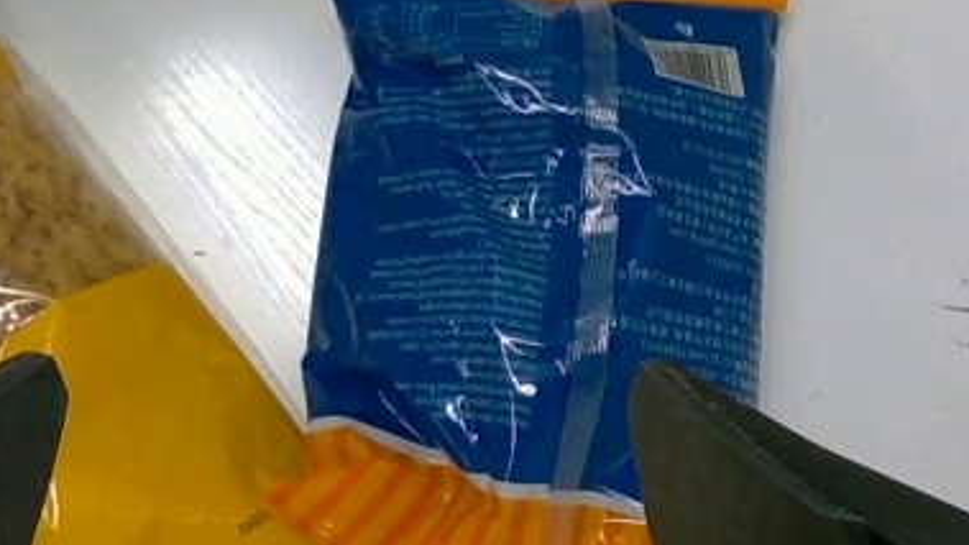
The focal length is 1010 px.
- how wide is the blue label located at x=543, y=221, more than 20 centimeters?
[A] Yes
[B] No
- [B]
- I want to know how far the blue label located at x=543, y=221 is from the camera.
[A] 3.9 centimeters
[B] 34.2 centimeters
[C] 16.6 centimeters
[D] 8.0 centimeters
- [B]
